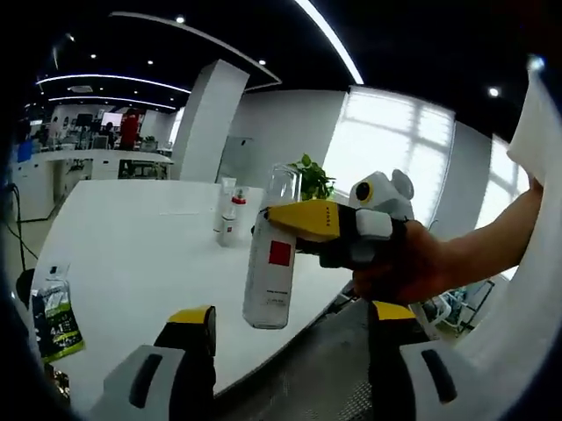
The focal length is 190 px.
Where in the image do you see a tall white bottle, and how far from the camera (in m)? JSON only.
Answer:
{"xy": [269, 263], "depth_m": 0.113}

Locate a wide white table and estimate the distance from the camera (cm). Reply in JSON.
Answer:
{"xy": [132, 253], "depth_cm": 30.2}

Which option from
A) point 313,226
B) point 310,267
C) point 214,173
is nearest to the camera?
point 313,226

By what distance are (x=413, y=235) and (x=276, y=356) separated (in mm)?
259

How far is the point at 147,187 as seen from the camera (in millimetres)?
746

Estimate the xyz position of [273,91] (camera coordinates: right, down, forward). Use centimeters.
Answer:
(-30.9, -255.0, 298.5)

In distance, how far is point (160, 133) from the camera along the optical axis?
4735 mm

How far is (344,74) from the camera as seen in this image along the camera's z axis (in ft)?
7.209

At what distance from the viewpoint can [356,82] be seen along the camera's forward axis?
192.3 cm

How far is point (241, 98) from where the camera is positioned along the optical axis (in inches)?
133.97

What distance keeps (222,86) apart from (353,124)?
215.2cm

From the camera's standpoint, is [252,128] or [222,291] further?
[252,128]

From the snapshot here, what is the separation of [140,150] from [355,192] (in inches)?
188.31

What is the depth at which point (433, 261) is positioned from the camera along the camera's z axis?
0.144m

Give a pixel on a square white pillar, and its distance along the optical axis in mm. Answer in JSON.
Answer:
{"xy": [207, 118], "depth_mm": 2390}

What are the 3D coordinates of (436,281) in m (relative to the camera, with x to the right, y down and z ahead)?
(0.155, 0.063, 0.142)

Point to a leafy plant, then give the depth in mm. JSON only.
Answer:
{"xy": [308, 178], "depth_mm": 1136}

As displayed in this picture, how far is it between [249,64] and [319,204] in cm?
351.6

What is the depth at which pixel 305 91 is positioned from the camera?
2662mm

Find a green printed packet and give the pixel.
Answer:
[54,320]

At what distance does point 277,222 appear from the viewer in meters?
0.116

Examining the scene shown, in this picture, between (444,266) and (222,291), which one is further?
(222,291)
